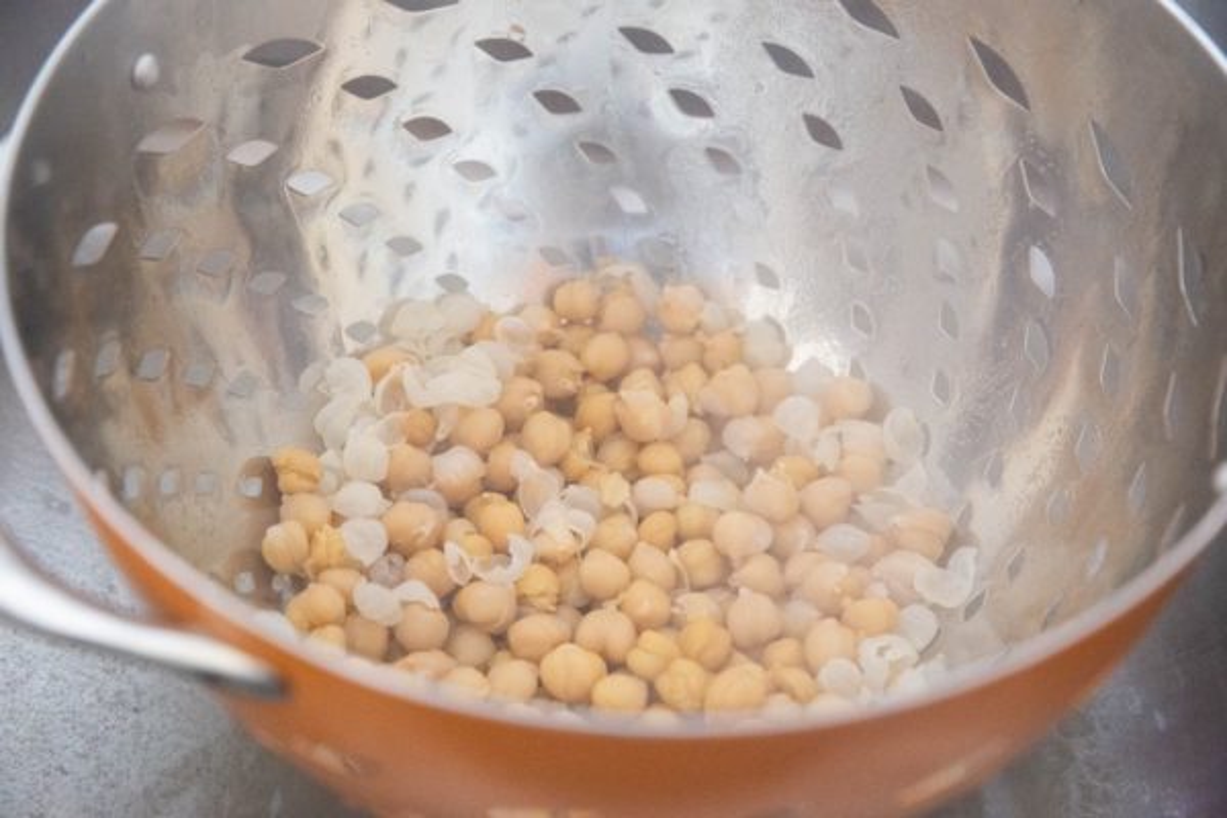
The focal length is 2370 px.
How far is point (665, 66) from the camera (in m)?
0.49
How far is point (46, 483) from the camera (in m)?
0.48
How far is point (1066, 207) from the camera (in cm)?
45.4
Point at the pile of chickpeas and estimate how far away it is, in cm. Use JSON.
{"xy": [612, 512], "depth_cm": 48.3}
